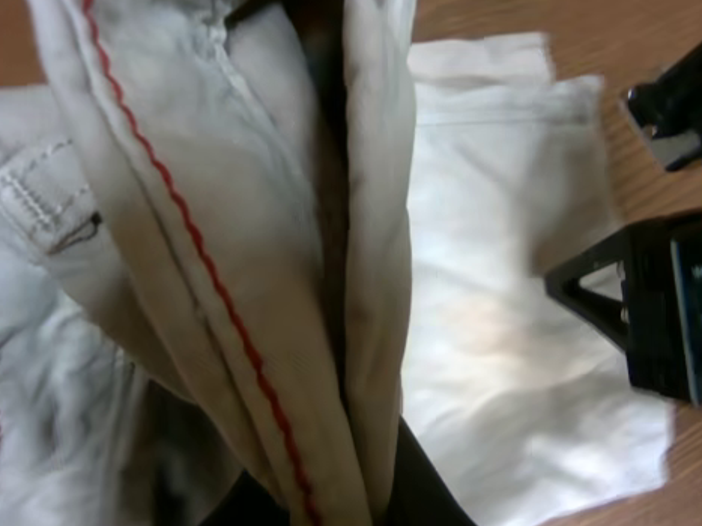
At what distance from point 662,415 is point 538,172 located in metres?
0.175

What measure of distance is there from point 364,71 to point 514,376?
0.805 ft

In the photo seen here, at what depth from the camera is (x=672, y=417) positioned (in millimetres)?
316

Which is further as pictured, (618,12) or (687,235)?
(618,12)

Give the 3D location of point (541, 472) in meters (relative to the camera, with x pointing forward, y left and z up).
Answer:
(0.305, -0.119, -0.131)

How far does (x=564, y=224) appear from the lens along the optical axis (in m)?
0.312

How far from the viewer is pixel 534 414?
0.309 m

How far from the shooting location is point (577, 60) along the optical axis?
31.5cm

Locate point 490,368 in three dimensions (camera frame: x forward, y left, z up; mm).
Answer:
(307, -87, -66)

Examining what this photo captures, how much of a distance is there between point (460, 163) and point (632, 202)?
11.5cm

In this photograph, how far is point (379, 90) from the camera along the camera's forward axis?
0.117 meters

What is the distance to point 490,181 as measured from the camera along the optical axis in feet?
1.012

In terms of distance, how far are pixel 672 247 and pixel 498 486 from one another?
0.616 ft

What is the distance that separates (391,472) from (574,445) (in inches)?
11.32

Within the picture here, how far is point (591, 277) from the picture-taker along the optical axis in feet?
0.923

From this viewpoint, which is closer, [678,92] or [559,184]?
[678,92]

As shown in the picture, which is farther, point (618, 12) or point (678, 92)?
point (618, 12)

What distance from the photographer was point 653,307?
7.71 inches

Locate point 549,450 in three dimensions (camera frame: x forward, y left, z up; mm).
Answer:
(307, -124, -117)

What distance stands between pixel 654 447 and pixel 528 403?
0.087 m

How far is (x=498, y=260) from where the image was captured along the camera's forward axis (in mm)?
306
